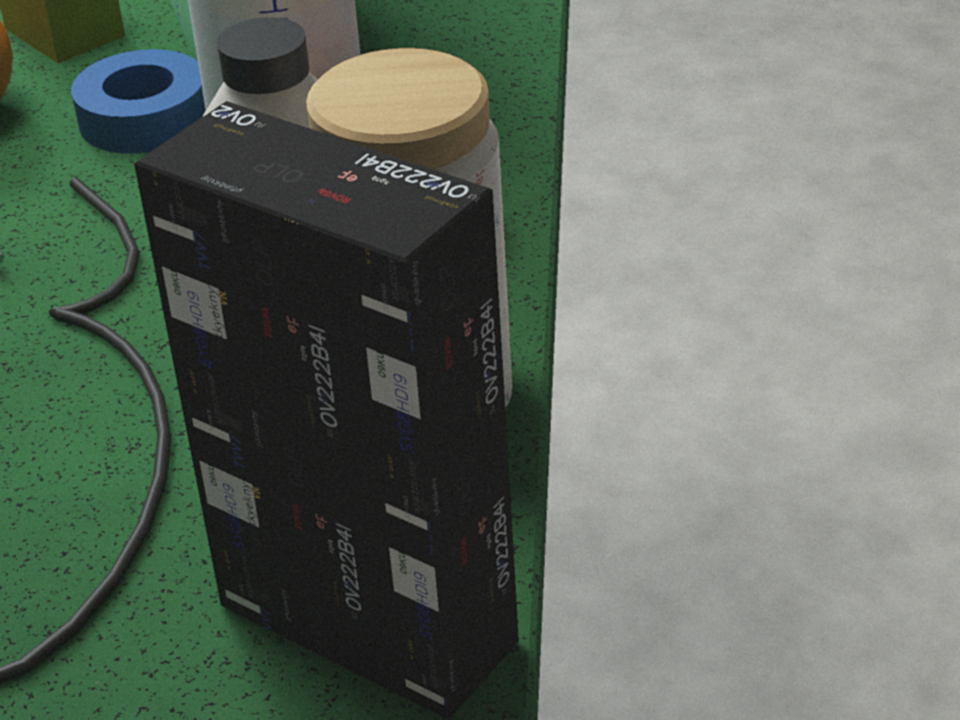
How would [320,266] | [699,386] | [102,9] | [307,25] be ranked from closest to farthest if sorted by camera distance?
[320,266] < [307,25] < [102,9] < [699,386]

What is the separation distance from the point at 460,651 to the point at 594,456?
3.923 feet

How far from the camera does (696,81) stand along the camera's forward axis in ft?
7.451

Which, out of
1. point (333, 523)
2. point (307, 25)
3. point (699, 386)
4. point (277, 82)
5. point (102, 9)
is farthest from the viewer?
point (699, 386)

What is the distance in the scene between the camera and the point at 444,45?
88.5 centimetres

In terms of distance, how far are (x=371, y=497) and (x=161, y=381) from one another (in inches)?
7.88

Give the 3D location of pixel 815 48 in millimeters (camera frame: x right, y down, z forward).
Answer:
(416, -387, 2319)

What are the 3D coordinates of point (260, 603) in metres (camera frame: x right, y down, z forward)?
(-0.069, 0.076, 0.584)

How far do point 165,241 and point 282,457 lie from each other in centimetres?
7.1

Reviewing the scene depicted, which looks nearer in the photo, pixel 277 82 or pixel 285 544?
pixel 285 544

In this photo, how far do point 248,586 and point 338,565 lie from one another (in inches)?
1.94

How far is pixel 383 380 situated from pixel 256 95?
0.594 feet

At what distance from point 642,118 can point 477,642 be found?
170.6 centimetres

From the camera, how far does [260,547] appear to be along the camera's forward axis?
566mm

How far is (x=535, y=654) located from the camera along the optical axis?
58.0cm

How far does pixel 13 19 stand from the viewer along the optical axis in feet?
2.981

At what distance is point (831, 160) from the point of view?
211.6 centimetres

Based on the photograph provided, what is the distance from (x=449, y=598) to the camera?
53.1cm

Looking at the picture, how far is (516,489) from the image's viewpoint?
636 millimetres

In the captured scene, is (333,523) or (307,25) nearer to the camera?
(333,523)

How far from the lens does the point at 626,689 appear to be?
4.961 feet

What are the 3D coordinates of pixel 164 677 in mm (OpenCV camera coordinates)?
(-97, 98, 577)
